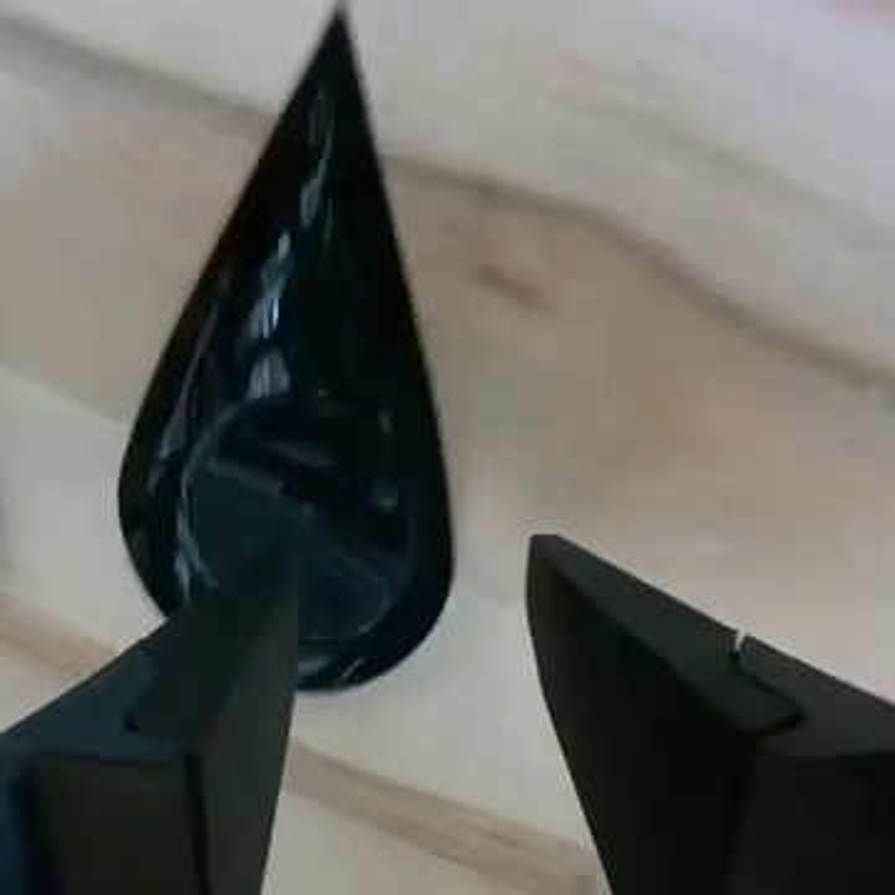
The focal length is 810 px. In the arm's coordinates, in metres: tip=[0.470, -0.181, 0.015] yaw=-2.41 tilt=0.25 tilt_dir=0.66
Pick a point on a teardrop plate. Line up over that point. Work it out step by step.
Teardrop plate: pixel (292, 426)
Spot straight below the gripper: (437, 561)
Error right in the image ≈ -0.019 m
Error up in the image ≈ 0.021 m
Image right, in the arm's axes = (cos(yaw), sin(yaw)) = (cos(-2.41), sin(-2.41)) = (-0.744, -0.668)
Image up, in the arm's axes = (-sin(yaw), cos(yaw)) = (0.668, -0.744)
Move = error right × image right + error up × image up = -0.019 × (-0.744, -0.668) + 0.021 × (0.668, -0.744) = (0.028, -0.003) m
Goal = tip + move = (0.470, -0.181) + (0.028, -0.003) = (0.498, -0.184) m
Length of the move = √(0.028² + (-0.003)²) = 0.028 m
Lined up to begin with (within 0.02 m)? 0.028 ≥ 0.02, so no
